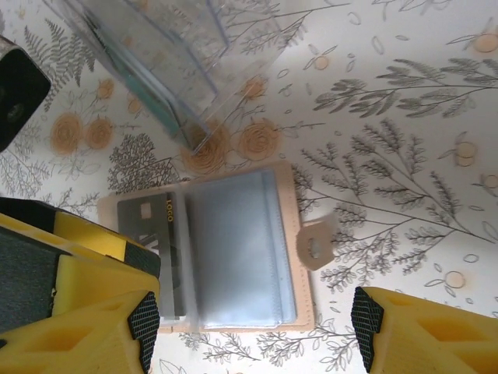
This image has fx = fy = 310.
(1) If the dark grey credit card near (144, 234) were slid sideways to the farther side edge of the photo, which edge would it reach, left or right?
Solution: Right.
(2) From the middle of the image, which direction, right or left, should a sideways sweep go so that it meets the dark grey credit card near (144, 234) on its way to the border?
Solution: Left.
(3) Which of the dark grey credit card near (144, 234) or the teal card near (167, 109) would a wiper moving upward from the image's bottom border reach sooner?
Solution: The dark grey credit card.
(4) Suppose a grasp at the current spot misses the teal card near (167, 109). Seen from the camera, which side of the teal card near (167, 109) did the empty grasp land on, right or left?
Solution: Right.
